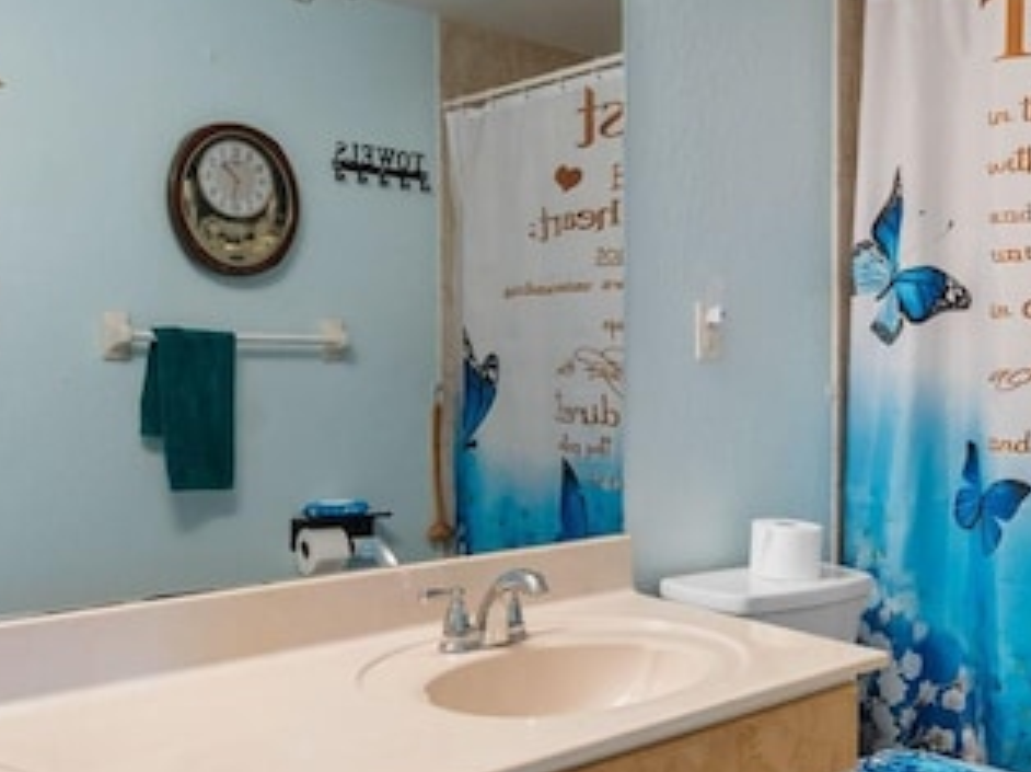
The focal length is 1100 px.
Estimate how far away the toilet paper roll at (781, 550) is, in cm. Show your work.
Opposite edges: (748, 550), (823, 550)
Actual span ≈ 14.2 cm
Span in pixels = 823 − 748 = 75 px
Depth = focal length × actual span ÷ span in pixels = 1100 × 14.2 ÷ 75 = 208.3 cm
